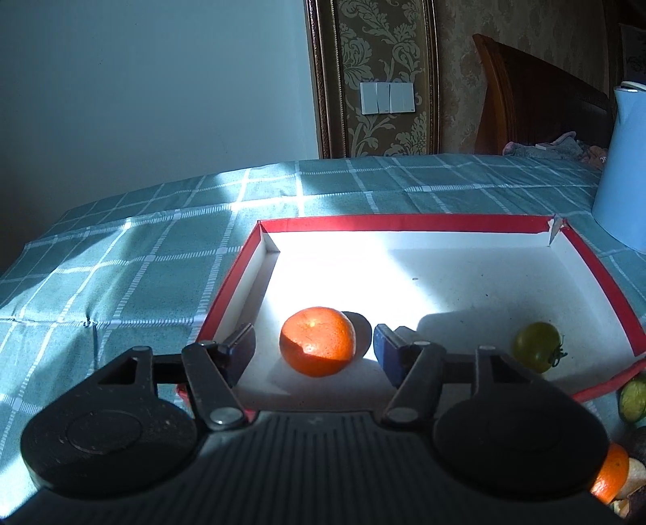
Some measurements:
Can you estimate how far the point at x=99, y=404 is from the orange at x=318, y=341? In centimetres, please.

About 11.7 centimetres.

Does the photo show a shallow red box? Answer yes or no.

Yes.

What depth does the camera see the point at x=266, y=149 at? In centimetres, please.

About 74.3 centimetres.

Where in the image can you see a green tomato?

x=537, y=351

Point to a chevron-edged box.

Not in the image.

